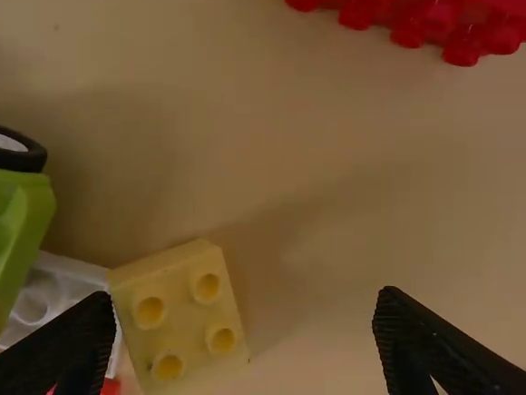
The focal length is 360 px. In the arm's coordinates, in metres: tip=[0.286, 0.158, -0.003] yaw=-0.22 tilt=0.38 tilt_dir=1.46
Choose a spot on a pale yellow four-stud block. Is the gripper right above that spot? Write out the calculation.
Pale yellow four-stud block: at (182, 313)
Where the gripper would land: (248, 274)
Error right in the image ≈ -0.018 m
Error up in the image ≈ -0.003 m
Image right, in the arm's axes = (cos(yaw), sin(yaw)) = (cos(-0.22), sin(-0.22)) = (0.976, -0.218)
Image up, in the arm's axes = (-sin(yaw), cos(yaw)) = (0.218, 0.976)
Move = error right * image right + error up * image up = -0.018 * (0.976, -0.218) + (-0.003) * (0.218, 0.976) = (-0.018, 0.001) m
Goal = tip + move = (0.286, 0.158) + (-0.018, 0.001) = (0.268, 0.159) m
Distance to move = sqrt((-0.018)^2 + 0.001^2) = 0.018 m
Lined up (within 0.02 m)? 0.018 < 0.02, so yes
